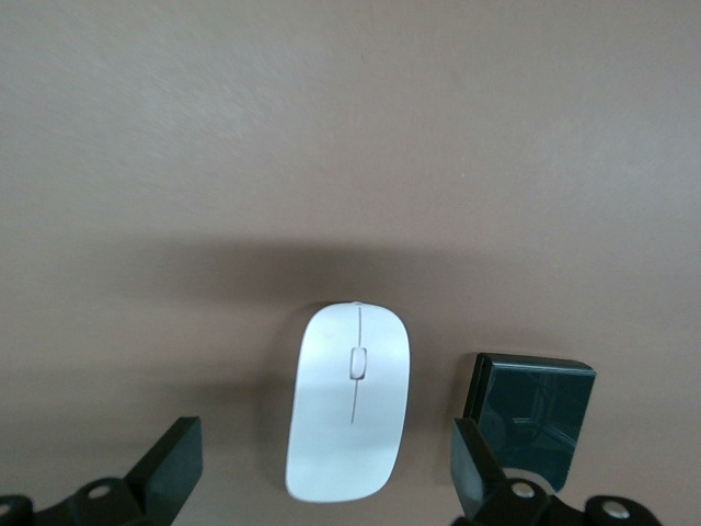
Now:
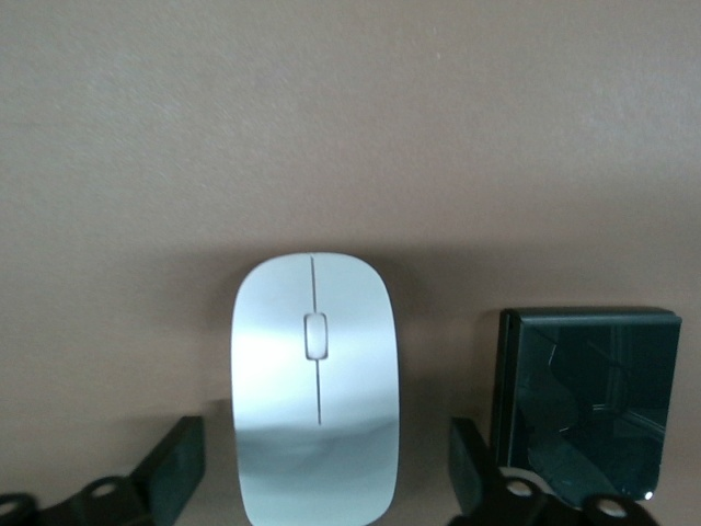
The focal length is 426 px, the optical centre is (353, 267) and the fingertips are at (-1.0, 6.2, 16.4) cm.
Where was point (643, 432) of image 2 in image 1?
[562, 446]
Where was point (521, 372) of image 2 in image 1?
[487, 398]
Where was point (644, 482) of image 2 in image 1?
[556, 480]
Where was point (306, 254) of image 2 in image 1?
[356, 305]
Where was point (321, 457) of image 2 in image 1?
[349, 447]
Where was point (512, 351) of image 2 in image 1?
[482, 383]
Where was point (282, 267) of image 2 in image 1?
[339, 312]
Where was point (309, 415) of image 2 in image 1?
[345, 416]
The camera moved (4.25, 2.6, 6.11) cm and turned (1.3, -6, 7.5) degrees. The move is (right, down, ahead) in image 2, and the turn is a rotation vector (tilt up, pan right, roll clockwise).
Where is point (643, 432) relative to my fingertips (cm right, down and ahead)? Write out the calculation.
In image 1: (562, 446)
Lens distortion: small
With the camera's turn undone = (562, 446) rotated by (-1.3, 6, -7.5) degrees = (647, 435)
Parallax in x = 647 - 643 = 4 px, too small to triangulate
Estimated depth ~ 17.5 cm
Right of the camera = (x - centre x) * depth / focal length = (643 - 353) * 17.5 / 426 = 11.9 cm
Down from the camera = (y - centre y) * depth / focal length = (432 - 267) * 17.5 / 426 = 6.8 cm
Offset = (right, down, depth) - fingertips = (11.9, 6.8, 17.5) - (-1.0, 6.2, 16.4) = (12.9, 0.6, 1.1) cm
Is that point where the fingertips would close? no
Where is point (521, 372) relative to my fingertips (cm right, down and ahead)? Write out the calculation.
In image 1: (487, 398)
Lens distortion: small
With the camera's turn undone = (487, 398) rotated by (-1.3, 6, -7.5) degrees = (557, 392)
Parallax in x = 557 - 521 = 36 px
Pixels from centre = 557 - 353 = 204 px
Depth = (focal length * move right - pixels from centre * move ahead) / parallax = (426 * 4.25 - 204 * 6.11) / 36 = (1810.5 - 1246.44) / 36 = 564.06 / 36 = 15.7 cm
Right of the camera = (x - centre x) * depth / focal length = (521 - 353) * 15.7 / 426 = 6.2 cm
Down from the camera = (y - centre y) * depth / focal length = (372 - 267) * 15.7 / 426 = 3.9 cm
Offset = (right, down, depth) - fingertips = (6.2, 3.9, 15.7) - (-1.0, 6.2, 16.4) = (7.2, -2.3, -0.7) cm
Is that point where the fingertips would close? no
